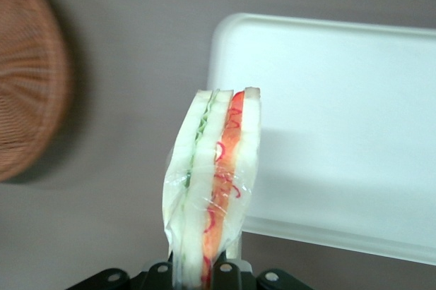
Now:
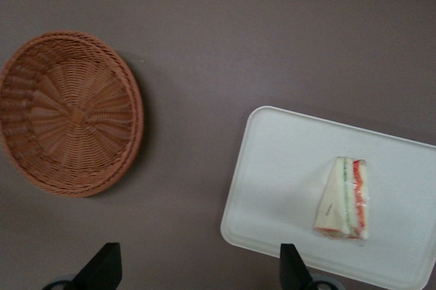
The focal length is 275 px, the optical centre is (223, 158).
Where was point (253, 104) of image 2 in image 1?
[222, 15]
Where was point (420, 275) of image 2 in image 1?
out of view
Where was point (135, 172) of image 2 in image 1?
[73, 141]
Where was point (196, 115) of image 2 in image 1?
[144, 47]
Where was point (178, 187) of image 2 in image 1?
[133, 155]
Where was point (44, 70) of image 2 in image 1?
out of view
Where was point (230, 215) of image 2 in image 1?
hidden
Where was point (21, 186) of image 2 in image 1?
out of view
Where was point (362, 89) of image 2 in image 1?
out of view
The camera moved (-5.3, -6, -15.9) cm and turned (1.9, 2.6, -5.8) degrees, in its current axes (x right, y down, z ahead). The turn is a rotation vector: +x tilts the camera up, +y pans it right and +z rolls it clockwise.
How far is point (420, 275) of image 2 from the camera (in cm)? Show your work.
Match in image 1: out of view, so can't triangulate
Estimated depth ≈ 48.2 cm
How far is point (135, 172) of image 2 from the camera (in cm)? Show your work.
Match in image 1: (73, 141)
Lens distortion: small
Without the rotation = (73, 141) rotated by (-1.9, -2.6, 5.8) degrees = (59, 134)
Parallax in x = 59 − 135 = -76 px
Pixels from centre = 59 − 223 = -164 px
Depth = (focal length × move right − pixels from centre × move ahead) ÷ parallax = (275 × (-5.3) − (-164) × (-15.9)) ÷ (-76) = (-1457.5 − 2607.6) ÷ (-76) = -4065.1 ÷ (-76) = 53.5 cm
